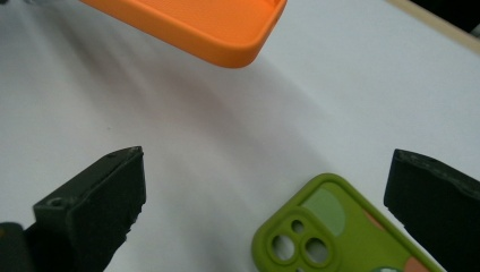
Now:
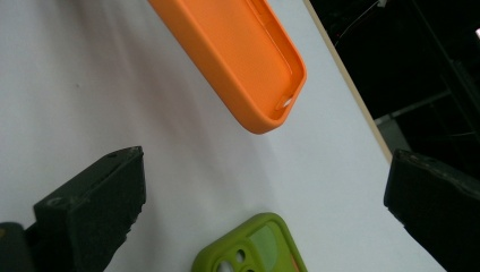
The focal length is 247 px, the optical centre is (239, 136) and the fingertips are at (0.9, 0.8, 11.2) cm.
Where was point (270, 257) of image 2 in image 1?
[335, 220]
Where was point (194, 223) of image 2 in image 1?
[240, 209]
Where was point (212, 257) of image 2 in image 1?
[262, 235]
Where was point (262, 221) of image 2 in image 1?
[314, 185]
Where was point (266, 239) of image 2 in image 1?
[325, 202]
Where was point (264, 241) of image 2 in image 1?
[323, 205]
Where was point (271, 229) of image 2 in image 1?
[328, 190]
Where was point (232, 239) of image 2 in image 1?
[282, 212]
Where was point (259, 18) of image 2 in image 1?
out of view
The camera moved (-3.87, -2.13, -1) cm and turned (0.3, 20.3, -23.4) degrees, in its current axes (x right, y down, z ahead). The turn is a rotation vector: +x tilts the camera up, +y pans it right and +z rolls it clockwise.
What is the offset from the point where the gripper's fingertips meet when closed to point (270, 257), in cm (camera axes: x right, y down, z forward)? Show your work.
Match in image 1: (335, 220)
Lens distortion: small
Without the rotation = (335, 220) rotated by (-0.3, -20.3, 23.4) degrees = (207, 230)
Disparity in x = 207 - 270 = -63 px
Pixels from centre = 207 - 239 = -32 px
Depth = (focal length * move right - pixels from centre * move ahead) / disparity = (247 * (-3.87) - (-32) * (-1)) / (-63) = (-955.89 - 32) / (-63) = -987.89 / (-63) = 15.7 cm
Right of the camera = (x - centre x) * depth / focal length = (270 - 239) * 15.7 / 247 = 2.0 cm
Down from the camera = (y - centre y) * depth / focal length = (257 - 136) * 15.7 / 247 = 7.7 cm
Offset = (right, down, depth) - fingertips = (2.0, 7.7, 15.7) - (0.9, 0.8, 11.2) = (1.1, 6.9, 4.5) cm
Between the fingers? no
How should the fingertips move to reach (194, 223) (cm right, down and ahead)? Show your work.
Match in image 1: (240, 209)
Lens distortion: small
Without the rotation = (240, 209) rotated by (-0.3, -20.3, 23.4) degrees = (118, 192)
Disparity in x = 118 - 194 = -76 px
Pixels from centre = 118 - 239 = -121 px
Depth = (focal length * move right - pixels from centre * move ahead) / disparity = (247 * (-3.87) - (-121) * (-1)) / (-76) = (-955.89 - 121) / (-76) = -1076.89 / (-76) = 14.2 cm
Right of the camera = (x - centre x) * depth / focal length = (194 - 239) * 14.2 / 247 = -2.6 cm
Down from the camera = (y - centre y) * depth / focal length = (223 - 136) * 14.2 / 247 = 5.0 cm
Offset = (right, down, depth) - fingertips = (-2.6, 5.0, 14.2) - (0.9, 0.8, 11.2) = (-3.5, 4.2, 3.0) cm
Between the fingers? no
